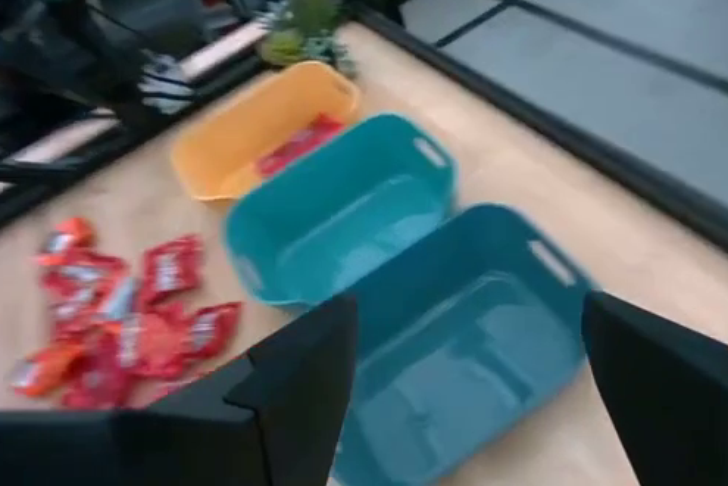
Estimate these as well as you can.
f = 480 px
How far is the blue-teal bin @ (x=359, y=199) from my fingertips, in centimeters?
Answer: 41.6
